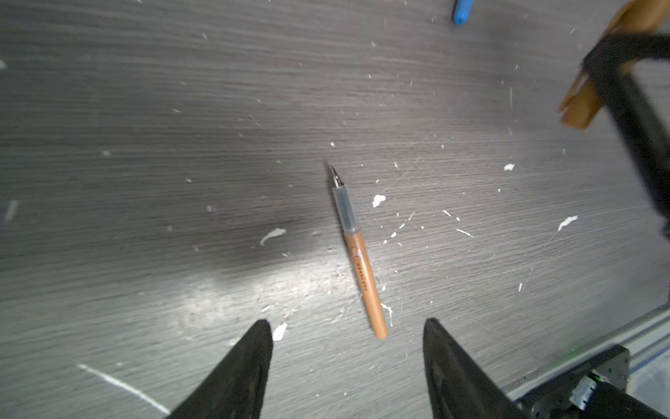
Compared with point column 75, row 100, point column 539, row 249 is farther from the lens by 132 mm.
From the look of it, the uncapped orange-brown pen located at column 358, row 254 is 155 mm from the camera.
In the real scene, point column 539, row 249 and the uncapped orange-brown pen located at column 358, row 254 are separated by 209 mm, point to point.
From where the picture was taken, point column 346, row 157 is about 157 mm away.
The distance between the camera and point column 446, row 203 comes out to 191 mm.
The distance from point column 194, row 155 to point column 446, row 203 is 179 mm.
